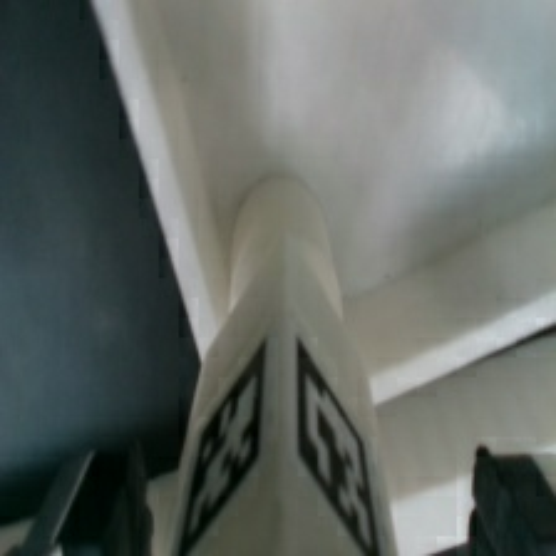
depth to the point at (423, 351) ... 131 millimeters
depth reading for the point at (80, 361) ... 147 millimeters
the point at (482, 209) camera range ... 142 millimeters
viewer distance to the point at (527, 80) ... 130 millimeters
